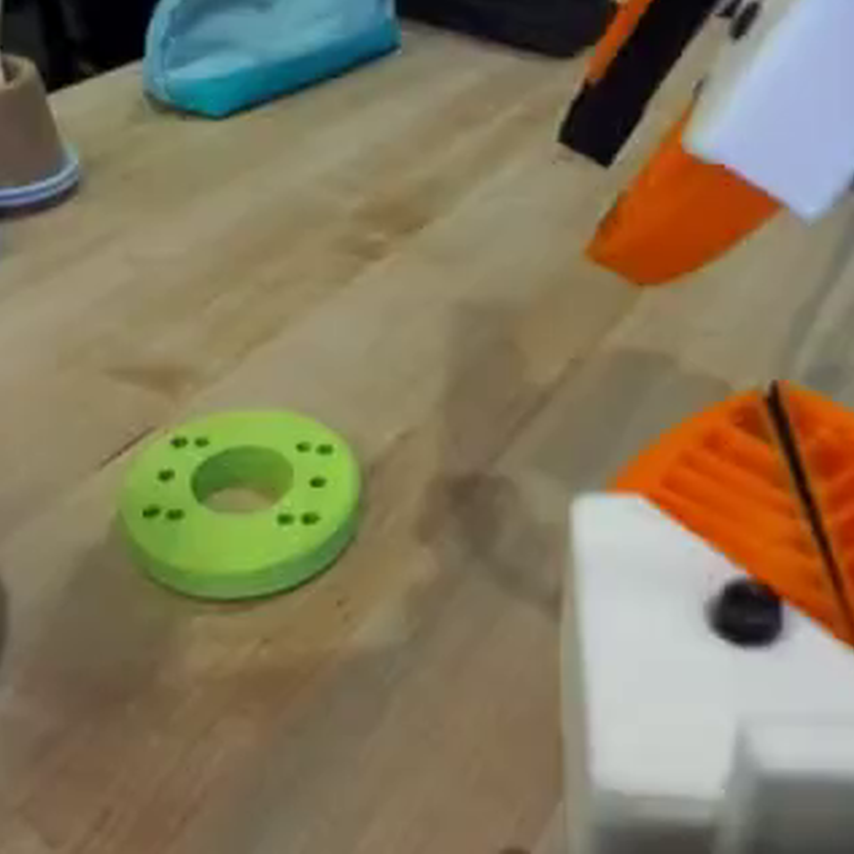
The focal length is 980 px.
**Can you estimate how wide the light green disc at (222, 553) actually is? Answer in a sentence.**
Measured across, the light green disc at (222, 553) comes to 8.5 cm.

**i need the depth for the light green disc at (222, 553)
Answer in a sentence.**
By my estimate, the light green disc at (222, 553) is 34.5 cm from the camera.

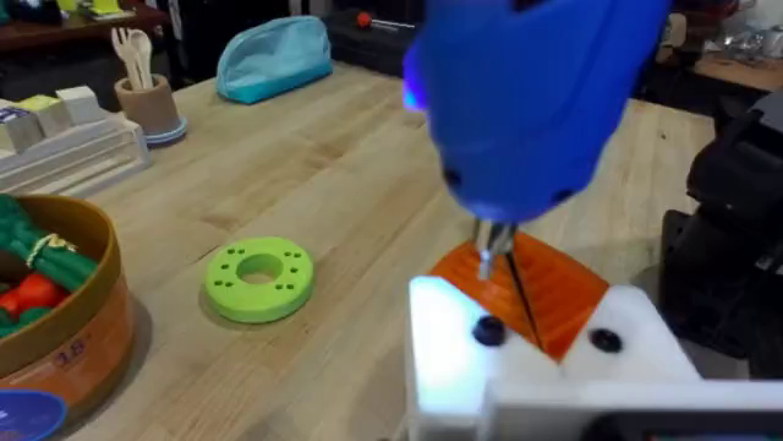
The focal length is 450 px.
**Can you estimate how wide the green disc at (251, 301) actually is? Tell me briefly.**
Measured across, the green disc at (251, 301) comes to 8.4 cm.

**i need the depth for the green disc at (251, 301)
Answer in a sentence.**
By my estimate, the green disc at (251, 301) is 34.5 cm from the camera.

